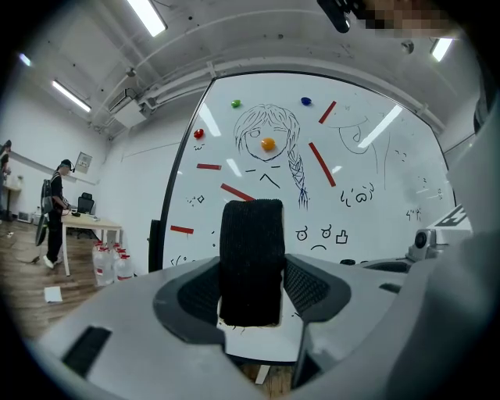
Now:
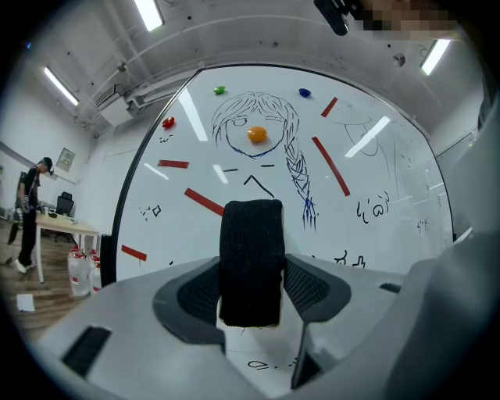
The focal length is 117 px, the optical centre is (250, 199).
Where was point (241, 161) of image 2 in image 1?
[258, 164]
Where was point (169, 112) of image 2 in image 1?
[195, 125]
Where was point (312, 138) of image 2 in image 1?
[309, 144]
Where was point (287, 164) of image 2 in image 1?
[289, 165]
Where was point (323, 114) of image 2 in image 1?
[320, 121]
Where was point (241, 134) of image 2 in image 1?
[257, 144]
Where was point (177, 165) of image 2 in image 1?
[212, 167]
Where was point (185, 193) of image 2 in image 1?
[221, 186]
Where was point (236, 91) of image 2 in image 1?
[249, 104]
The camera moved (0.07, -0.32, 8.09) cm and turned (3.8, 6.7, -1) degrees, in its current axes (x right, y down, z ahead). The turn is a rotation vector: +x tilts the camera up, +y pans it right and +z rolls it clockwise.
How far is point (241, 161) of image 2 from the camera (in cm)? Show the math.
Same point in image 1: (258, 164)
Lens distortion: small
With the camera's turn undone = (258, 164) rotated by (-3.8, -6.7, 1) degrees = (245, 172)
Shift in y = 172 − 161 = 11 px
Pixels from centre = 172 − 199 = -27 px
Depth = (focal length × move down − pixels from centre × move ahead) / shift = (117 × (-0.32) − (-27) × 8.09) / 11 = (-37.44 − (-218.43)) / 11 = 180.99 / 11 = 16.5 cm
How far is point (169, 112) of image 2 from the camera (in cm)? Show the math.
Same point in image 1: (195, 125)
Lens distortion: too large to triangulate
Depth ≈ 20.4 cm
